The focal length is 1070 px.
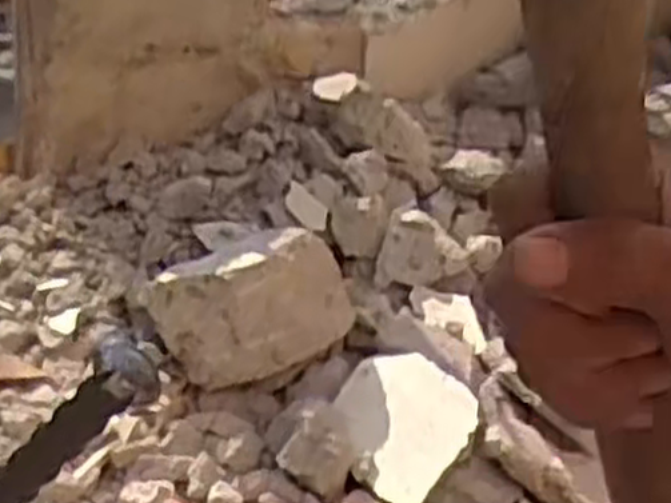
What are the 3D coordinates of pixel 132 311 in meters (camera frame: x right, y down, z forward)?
(-0.218, 0.065, 1.128)

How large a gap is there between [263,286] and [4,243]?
1.245ft

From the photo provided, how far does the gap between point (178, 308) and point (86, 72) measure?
425 millimetres

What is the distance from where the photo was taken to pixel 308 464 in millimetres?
945

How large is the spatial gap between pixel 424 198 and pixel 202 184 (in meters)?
0.284

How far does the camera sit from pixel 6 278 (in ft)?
3.863

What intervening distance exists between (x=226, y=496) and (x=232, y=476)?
1.04 inches

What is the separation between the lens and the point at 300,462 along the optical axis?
94.7 centimetres

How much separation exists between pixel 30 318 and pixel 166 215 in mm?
209

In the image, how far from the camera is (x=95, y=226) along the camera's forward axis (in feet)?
4.032

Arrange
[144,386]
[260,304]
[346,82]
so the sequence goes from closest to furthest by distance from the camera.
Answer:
[144,386], [260,304], [346,82]

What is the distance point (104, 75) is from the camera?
4.357 ft

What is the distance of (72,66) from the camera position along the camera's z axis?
1316 mm

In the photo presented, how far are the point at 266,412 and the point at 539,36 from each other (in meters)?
0.798

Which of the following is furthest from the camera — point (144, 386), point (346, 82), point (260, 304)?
point (346, 82)

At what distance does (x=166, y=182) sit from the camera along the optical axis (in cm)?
128.0

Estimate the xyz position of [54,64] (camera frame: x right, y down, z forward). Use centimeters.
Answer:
(-34.4, -22.7, 129.0)

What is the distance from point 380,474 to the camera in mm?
946

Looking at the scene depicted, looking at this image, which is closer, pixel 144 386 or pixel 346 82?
pixel 144 386

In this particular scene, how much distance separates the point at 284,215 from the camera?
122.2 centimetres

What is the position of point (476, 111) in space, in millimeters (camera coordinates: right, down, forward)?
(186, -185, 1452)
